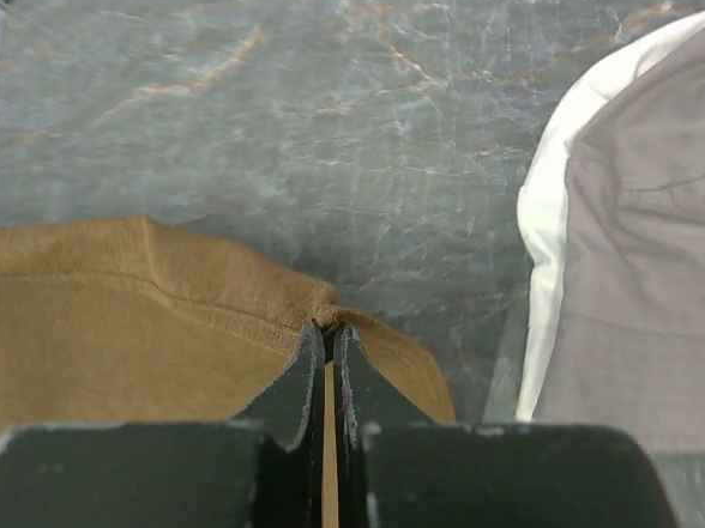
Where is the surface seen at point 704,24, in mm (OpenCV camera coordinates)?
(180, -123, 247)

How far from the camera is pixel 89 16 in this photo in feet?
1.49

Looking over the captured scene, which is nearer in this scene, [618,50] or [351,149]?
[618,50]

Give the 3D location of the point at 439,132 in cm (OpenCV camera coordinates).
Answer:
(5.6, -8.5, 30.5)

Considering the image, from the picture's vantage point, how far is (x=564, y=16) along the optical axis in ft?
0.96

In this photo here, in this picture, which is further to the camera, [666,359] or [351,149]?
[351,149]

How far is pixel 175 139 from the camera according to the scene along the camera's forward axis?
1.255 ft

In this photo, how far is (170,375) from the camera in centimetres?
31.6

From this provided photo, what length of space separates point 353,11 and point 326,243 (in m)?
0.18

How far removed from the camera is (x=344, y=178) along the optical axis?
1.054ft

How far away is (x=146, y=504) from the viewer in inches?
1.19

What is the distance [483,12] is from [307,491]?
0.34 m

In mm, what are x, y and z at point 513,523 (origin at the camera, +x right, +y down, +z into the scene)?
(10, 17, 30)

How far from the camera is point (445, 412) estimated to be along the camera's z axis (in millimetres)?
249

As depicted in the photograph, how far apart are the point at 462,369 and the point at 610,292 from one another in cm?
8.9

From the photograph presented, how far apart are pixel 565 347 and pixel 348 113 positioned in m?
0.21

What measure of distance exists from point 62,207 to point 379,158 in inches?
11.71

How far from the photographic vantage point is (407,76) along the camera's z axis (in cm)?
32.1

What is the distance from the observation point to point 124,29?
1.422 feet

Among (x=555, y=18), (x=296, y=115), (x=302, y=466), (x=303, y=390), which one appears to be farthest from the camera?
(x=296, y=115)

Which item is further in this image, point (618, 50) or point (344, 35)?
point (344, 35)

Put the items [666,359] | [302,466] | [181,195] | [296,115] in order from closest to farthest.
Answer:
[302,466], [666,359], [296,115], [181,195]

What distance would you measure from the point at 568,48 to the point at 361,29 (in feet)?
0.46
